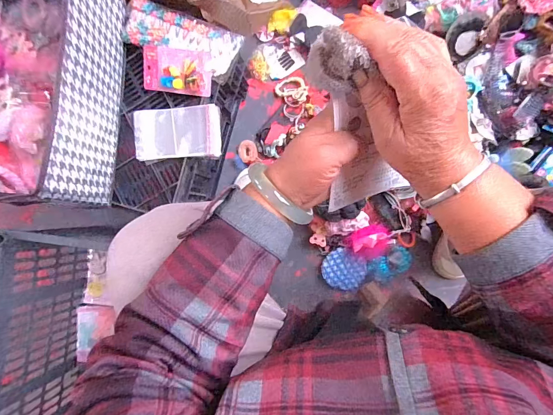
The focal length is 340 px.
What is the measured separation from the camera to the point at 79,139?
53.8cm

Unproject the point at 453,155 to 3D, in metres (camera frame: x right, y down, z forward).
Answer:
(0.123, -0.037, 0.235)

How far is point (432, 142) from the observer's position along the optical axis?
22.7cm

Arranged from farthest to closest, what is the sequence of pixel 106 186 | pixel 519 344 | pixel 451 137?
pixel 106 186 → pixel 519 344 → pixel 451 137

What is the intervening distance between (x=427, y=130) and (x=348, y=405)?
0.625 ft

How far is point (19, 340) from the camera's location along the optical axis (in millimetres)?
675

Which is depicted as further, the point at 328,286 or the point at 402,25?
the point at 328,286

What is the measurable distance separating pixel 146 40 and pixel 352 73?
54.5cm

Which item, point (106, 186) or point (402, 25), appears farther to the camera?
point (106, 186)

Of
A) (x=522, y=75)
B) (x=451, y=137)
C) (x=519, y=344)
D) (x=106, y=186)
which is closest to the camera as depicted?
(x=451, y=137)

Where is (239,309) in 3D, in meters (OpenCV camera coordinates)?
(-0.032, 0.088, 0.290)

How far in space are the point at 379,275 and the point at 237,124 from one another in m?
0.49

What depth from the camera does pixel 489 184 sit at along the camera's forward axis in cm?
24.8

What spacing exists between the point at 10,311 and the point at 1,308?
23 mm

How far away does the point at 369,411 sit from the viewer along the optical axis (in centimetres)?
21.9

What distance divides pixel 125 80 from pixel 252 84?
28.3 cm

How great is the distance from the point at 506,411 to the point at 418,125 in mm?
172

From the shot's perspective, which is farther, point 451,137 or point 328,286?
point 328,286

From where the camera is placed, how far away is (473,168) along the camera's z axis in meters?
0.25

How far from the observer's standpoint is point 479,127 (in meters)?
0.71

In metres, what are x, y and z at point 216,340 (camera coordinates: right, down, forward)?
(-0.052, 0.114, 0.289)

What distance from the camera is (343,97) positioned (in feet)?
0.87

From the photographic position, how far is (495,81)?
2.390 feet
